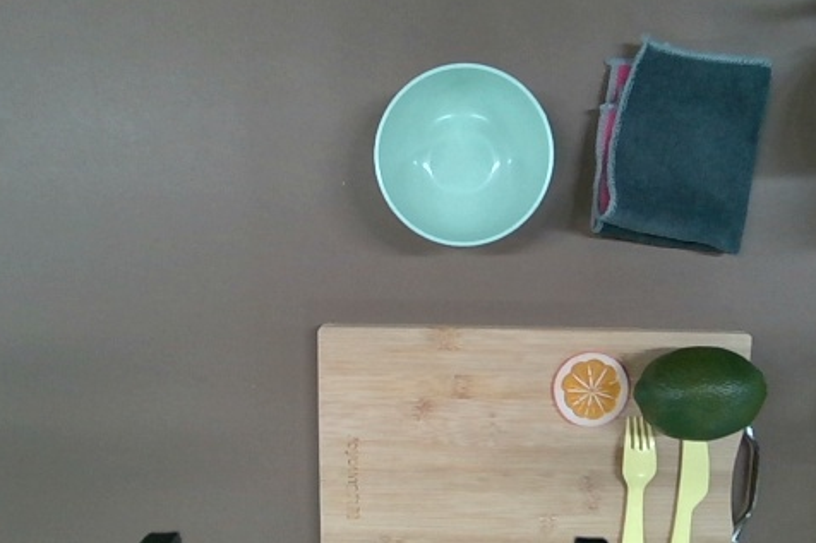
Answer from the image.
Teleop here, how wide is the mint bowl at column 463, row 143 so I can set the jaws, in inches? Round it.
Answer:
approximately 5 inches
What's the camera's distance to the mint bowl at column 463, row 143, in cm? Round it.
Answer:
approximately 48 centimeters
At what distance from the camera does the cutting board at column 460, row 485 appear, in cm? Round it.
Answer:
approximately 52 centimeters
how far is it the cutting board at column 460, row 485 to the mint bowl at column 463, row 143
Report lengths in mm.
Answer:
approximately 262 millimeters
